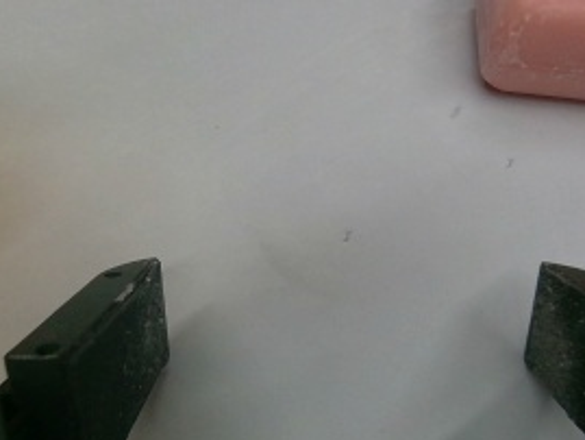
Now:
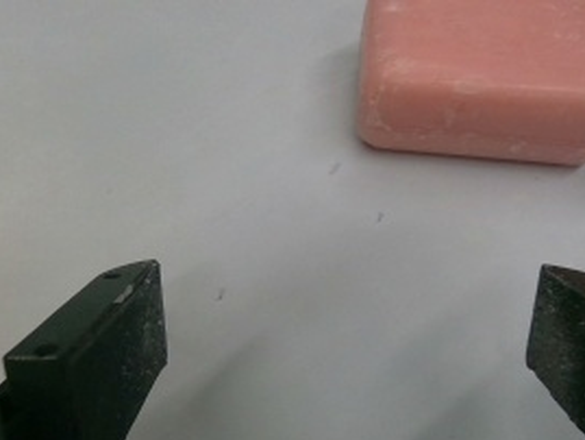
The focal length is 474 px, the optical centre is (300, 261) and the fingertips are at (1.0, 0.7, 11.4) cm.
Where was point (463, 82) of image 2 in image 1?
out of view
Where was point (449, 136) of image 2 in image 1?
out of view
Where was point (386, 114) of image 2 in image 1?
[525, 48]
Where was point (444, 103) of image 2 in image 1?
out of view
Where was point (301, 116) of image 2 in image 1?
[415, 58]
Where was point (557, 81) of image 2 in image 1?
out of view
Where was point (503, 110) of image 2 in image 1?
out of view
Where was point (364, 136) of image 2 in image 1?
[489, 77]
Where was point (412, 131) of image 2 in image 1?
[549, 70]
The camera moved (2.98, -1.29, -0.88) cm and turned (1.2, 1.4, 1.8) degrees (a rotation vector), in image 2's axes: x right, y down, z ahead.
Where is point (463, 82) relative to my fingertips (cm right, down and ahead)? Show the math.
In image 1: out of view, so can't triangulate
Depth by eye ≈ 12.7 cm
Right of the camera = (x - centre x) × depth / focal length = (463 - 300) × 12.7 / 474 = 4.4 cm
Down from the camera = (y - centre y) × depth / focal length = (82 - 261) × 12.7 / 474 = -4.8 cm
From the fingertips = (right, down, depth) - fingertips = (4.4, -4.8, 12.7) - (1.0, 0.7, 11.4) = (3.4, -5.5, 1.3) cm
Between the fingers? no
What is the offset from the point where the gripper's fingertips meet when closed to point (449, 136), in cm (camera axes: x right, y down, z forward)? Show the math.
In image 1: out of view, so can't triangulate
Depth by eye ≈ 13.7 cm
Right of the camera = (x - centre x) × depth / focal length = (449 - 300) × 13.7 / 474 = 4.3 cm
Down from the camera = (y - centre y) × depth / focal length = (136 - 261) × 13.7 / 474 = -3.6 cm
From the fingertips = (right, down, depth) - fingertips = (4.3, -3.6, 13.7) - (1.0, 0.7, 11.4) = (3.3, -4.3, 2.3) cm
Between the fingers? no
